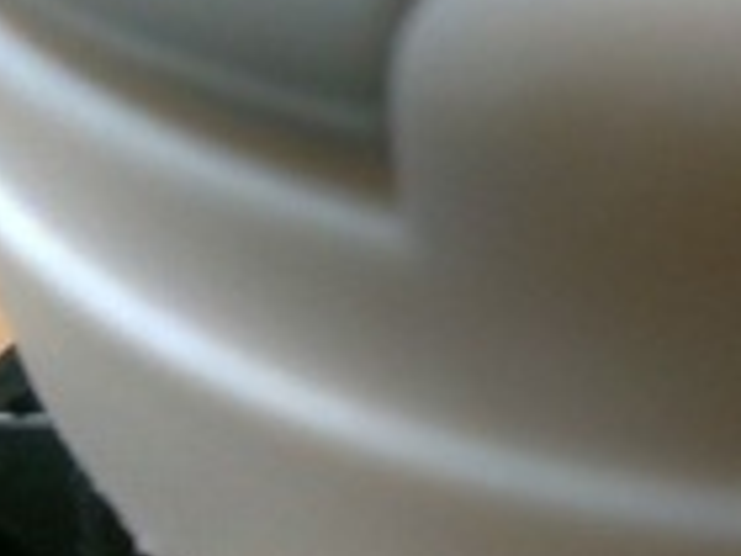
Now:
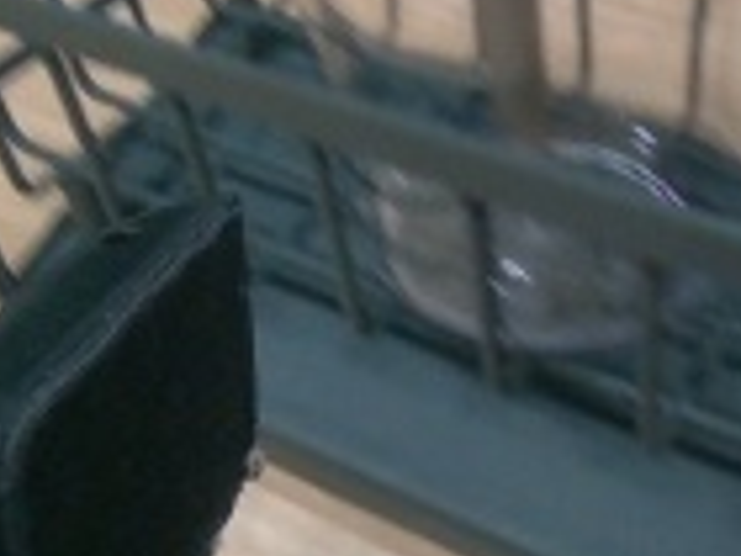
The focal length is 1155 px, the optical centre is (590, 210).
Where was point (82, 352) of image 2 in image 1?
on the gripper
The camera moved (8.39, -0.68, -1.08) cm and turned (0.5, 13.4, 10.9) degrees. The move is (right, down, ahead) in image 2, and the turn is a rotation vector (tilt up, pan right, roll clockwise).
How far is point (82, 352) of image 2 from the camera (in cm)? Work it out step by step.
Same point in image 1: it moves with the camera, so can't triangulate
Estimated depth ≈ 6.9 cm
